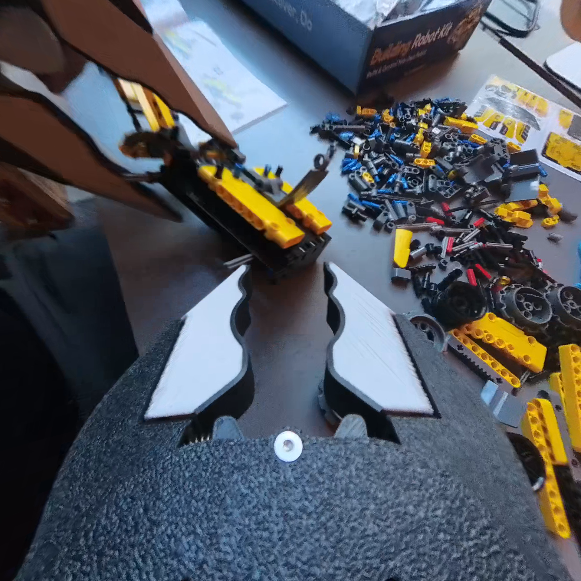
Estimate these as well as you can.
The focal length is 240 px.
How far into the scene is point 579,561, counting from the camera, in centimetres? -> ~14.4 centimetres.
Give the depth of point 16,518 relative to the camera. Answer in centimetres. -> ~16.9 centimetres.
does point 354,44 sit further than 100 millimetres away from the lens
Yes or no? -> Yes.
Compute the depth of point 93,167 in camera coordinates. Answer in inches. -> ~5.5 inches.
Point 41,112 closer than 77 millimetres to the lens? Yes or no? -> No.
